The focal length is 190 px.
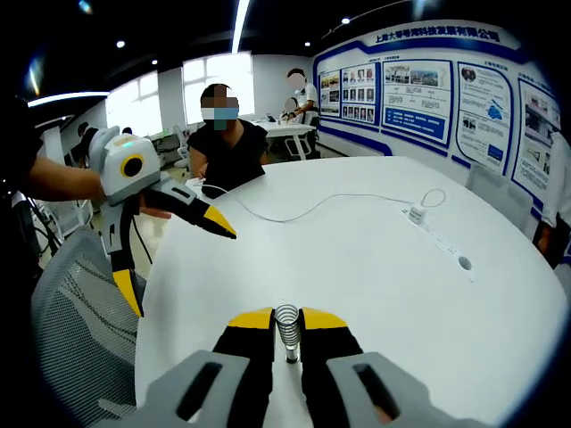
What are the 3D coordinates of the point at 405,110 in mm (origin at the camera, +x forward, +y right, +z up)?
(1782, 1518, 1439)

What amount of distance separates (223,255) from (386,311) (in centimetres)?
28.2

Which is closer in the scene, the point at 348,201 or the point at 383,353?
the point at 383,353

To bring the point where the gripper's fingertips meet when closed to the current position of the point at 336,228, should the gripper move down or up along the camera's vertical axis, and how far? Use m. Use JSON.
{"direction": "up", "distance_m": 0.045}

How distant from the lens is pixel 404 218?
397 mm

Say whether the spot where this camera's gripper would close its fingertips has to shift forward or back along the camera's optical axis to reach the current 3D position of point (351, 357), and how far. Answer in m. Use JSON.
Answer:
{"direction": "back", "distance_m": 0.073}

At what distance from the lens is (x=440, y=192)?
532mm

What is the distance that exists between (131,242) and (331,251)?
6.960ft

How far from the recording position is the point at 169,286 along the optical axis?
0.254 metres

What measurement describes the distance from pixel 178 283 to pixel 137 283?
0.298 ft

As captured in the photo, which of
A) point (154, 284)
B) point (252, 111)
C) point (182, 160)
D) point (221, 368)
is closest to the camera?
point (221, 368)

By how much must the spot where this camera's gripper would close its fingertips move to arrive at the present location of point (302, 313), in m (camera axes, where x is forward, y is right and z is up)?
(-0.016, 0.004, 0.003)

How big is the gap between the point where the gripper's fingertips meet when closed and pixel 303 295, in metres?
0.131

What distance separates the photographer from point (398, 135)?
208.0 centimetres

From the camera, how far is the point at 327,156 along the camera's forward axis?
3624mm

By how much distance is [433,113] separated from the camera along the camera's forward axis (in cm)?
140.6

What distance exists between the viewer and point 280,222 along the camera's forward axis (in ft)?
1.312

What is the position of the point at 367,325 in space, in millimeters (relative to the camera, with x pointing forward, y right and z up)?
(199, 101, -135)

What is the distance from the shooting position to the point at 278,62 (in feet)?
10.969

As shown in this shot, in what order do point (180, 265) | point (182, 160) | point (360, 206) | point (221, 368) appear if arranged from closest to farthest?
1. point (221, 368)
2. point (180, 265)
3. point (360, 206)
4. point (182, 160)

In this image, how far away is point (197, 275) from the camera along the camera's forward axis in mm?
278

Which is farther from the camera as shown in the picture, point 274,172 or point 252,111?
point 252,111

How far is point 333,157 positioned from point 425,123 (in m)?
2.133

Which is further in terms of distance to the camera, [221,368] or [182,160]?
[182,160]

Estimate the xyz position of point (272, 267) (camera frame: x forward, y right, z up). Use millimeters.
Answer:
(295, -26, -76)

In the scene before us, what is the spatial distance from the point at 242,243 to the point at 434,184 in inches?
29.83

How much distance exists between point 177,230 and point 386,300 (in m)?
0.444
